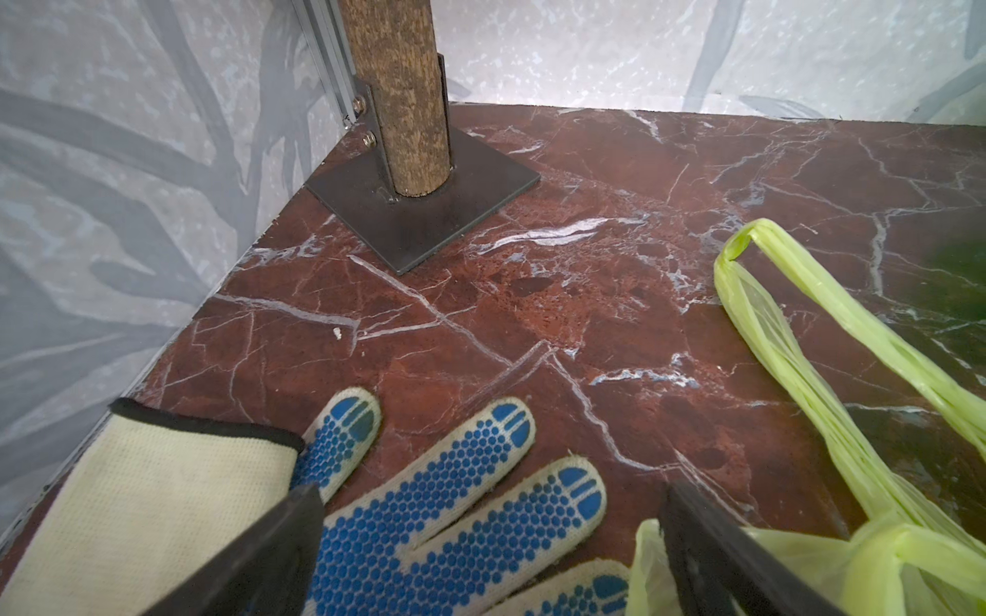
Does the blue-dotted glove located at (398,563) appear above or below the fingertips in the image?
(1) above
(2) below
(2) below
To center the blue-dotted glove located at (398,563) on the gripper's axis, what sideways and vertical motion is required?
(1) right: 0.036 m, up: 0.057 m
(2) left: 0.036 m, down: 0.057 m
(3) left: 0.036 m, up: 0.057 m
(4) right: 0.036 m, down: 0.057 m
(2) left: 0.036 m, down: 0.057 m
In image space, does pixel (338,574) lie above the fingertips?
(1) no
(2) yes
(1) no
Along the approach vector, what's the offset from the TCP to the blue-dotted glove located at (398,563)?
0.016 m
